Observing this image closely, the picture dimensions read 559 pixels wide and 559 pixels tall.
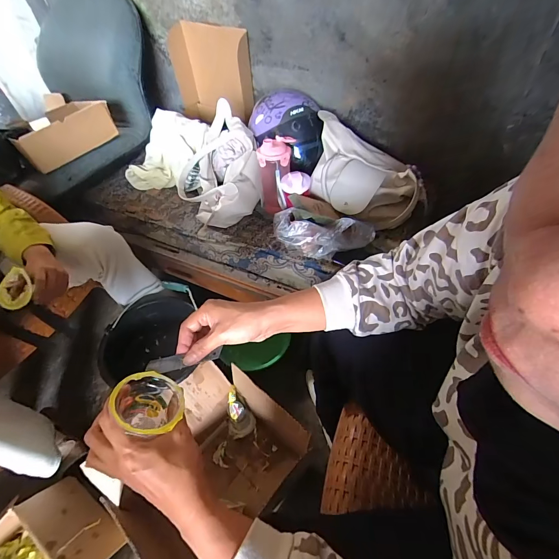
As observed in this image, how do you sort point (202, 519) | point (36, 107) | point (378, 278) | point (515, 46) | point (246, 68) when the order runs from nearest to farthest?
point (202, 519), point (378, 278), point (515, 46), point (246, 68), point (36, 107)

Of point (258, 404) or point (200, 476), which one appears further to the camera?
point (258, 404)

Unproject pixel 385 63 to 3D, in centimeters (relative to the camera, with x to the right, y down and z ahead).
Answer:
(27.6, -56.2, 81.4)

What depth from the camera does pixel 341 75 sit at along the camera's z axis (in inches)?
35.75

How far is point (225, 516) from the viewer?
0.287 meters

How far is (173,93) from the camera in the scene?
1187 millimetres

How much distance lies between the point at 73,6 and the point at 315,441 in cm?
140.7

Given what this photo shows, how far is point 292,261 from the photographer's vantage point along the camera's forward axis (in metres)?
0.752

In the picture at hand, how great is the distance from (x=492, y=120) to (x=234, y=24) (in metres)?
0.756

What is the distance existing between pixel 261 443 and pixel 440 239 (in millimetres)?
694

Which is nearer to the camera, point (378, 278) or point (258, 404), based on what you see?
point (378, 278)

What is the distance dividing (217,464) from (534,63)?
1.185m

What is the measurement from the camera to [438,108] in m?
0.802

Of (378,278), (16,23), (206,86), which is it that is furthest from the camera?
(16,23)

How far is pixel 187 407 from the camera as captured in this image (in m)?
0.721

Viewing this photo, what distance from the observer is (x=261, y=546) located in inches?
10.95

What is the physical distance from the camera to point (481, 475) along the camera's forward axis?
0.777 feet

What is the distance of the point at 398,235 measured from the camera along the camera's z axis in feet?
2.543

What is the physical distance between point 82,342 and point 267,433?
75.4cm

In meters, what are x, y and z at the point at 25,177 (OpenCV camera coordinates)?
(-0.706, -0.282, 0.869)

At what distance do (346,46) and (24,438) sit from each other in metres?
1.225

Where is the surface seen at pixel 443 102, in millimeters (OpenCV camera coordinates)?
(415, -449, 790)
